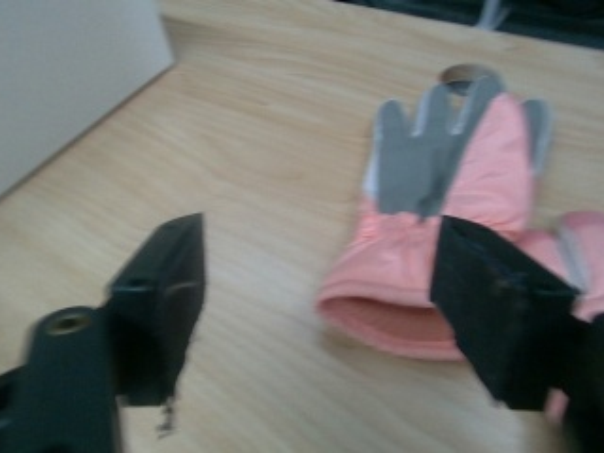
Could you check if the spot at pixel (452, 374) is closer to the camera than 160 millimeters? Reply YES or NO.
NO
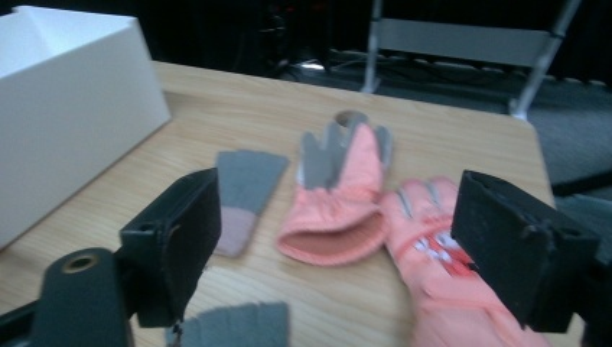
Could you check if the spot at pixel (247, 298) is closer to the camera than 100 millimeters? Reply YES or NO.
NO
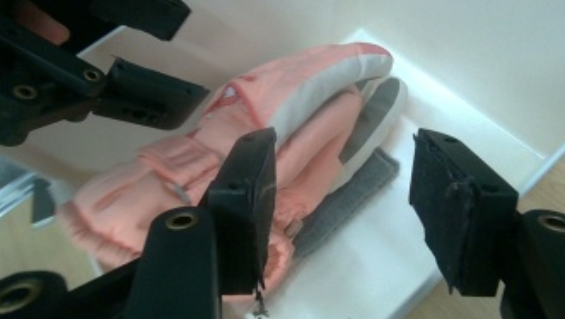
Could you check if the spot at pixel (277, 282) is closer to the camera than 500 millimeters? Reply YES or NO.
YES
